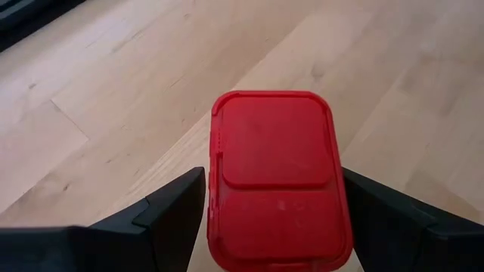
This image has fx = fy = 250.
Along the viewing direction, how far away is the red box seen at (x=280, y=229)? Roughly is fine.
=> 3 inches
